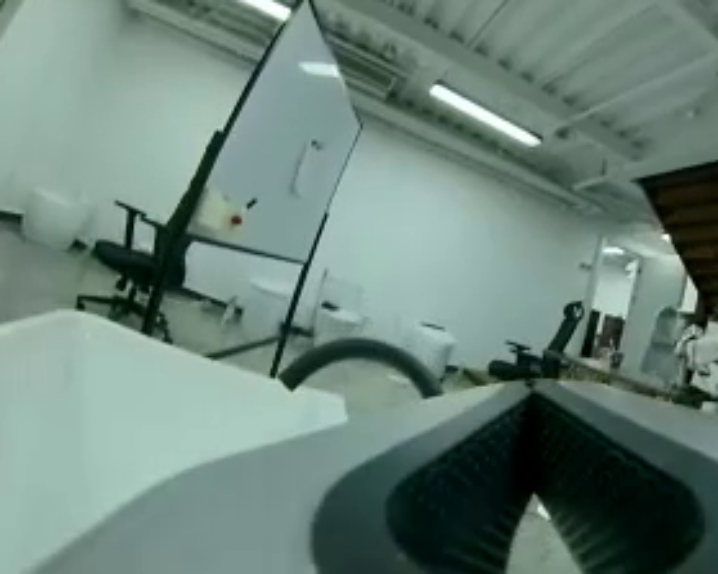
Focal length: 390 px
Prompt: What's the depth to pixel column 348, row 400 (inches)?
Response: Pixel column 348, row 400 sits about 114.7 inches away.

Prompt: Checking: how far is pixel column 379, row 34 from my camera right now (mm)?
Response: Its depth is about 3137 millimetres.

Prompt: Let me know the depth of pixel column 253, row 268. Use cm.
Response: Pixel column 253, row 268 sits about 414.2 centimetres away.

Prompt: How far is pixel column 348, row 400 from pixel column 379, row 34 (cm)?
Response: I'd say 305.1 centimetres.

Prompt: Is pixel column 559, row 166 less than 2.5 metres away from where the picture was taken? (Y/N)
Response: N.

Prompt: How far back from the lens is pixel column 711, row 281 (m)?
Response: Estimated at 3.243 metres.

